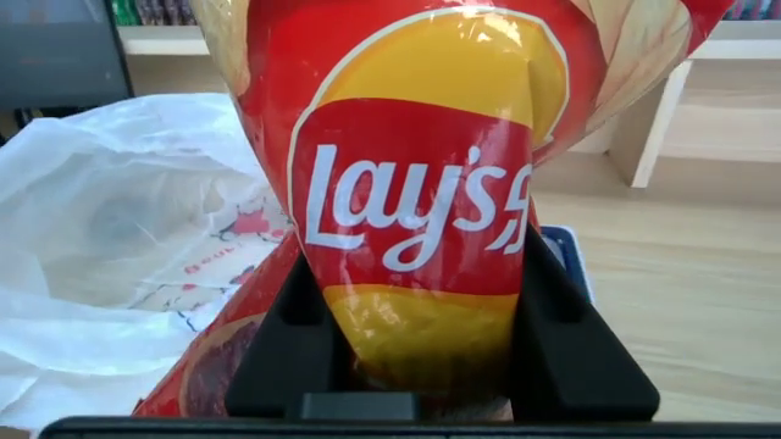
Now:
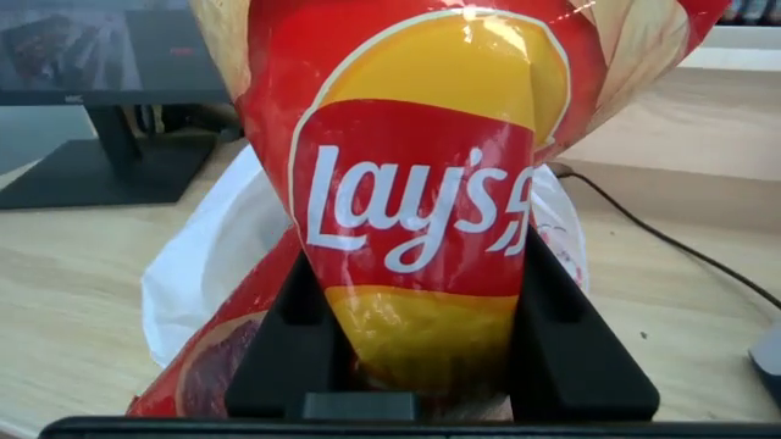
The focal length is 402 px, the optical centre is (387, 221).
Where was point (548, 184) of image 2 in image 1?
hidden
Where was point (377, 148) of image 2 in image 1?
moved
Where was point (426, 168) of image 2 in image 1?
moved
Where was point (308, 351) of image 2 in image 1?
on the gripper
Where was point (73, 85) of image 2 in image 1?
out of view
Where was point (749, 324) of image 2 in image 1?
hidden
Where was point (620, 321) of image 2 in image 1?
hidden
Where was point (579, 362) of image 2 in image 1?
on the gripper
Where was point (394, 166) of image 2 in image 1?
moved
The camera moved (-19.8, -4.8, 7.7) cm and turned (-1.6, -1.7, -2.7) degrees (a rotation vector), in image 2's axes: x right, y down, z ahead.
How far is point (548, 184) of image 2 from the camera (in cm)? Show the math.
Same point in image 1: hidden, so can't triangulate
Depth ≈ 34.6 cm
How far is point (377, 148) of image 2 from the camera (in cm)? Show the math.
Same point in image 1: it moved, so can't triangulate
Depth ≈ 6.5 cm
